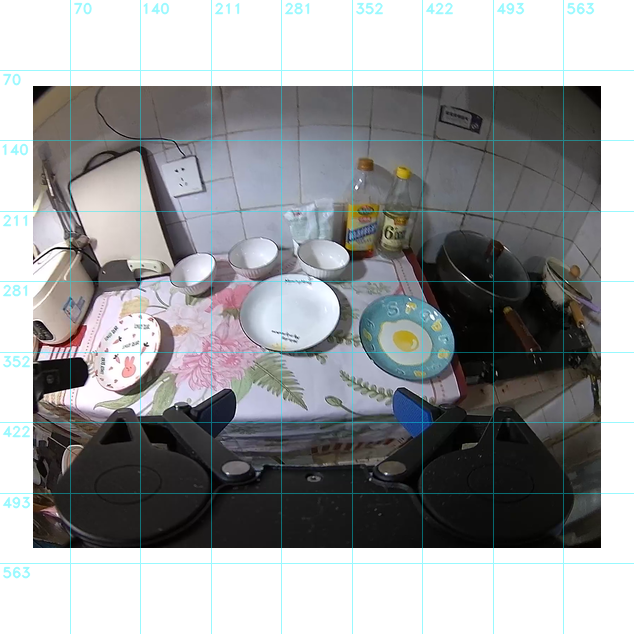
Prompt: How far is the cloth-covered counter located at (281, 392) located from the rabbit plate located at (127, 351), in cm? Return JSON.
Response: {"answer_cm": 38.3}

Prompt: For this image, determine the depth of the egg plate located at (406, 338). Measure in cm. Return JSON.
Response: {"answer_cm": 51.4}

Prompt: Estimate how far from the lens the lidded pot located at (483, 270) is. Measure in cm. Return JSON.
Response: {"answer_cm": 51.5}

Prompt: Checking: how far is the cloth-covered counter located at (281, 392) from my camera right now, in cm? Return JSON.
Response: {"answer_cm": 45.9}

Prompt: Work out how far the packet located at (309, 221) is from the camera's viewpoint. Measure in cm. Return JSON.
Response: {"answer_cm": 59.0}

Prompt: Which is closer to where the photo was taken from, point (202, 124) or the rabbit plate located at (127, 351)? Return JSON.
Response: {"answer": "point (202, 124)"}

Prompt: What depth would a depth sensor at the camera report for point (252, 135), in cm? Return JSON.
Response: {"answer_cm": 42.9}

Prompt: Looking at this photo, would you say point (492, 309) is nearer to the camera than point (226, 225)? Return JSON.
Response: {"answer": true}

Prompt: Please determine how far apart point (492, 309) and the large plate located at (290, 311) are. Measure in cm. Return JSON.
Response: {"answer_cm": 44.4}

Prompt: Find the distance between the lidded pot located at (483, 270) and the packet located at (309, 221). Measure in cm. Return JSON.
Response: {"answer_cm": 43.1}

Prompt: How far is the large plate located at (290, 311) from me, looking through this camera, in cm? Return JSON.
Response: {"answer_cm": 56.1}

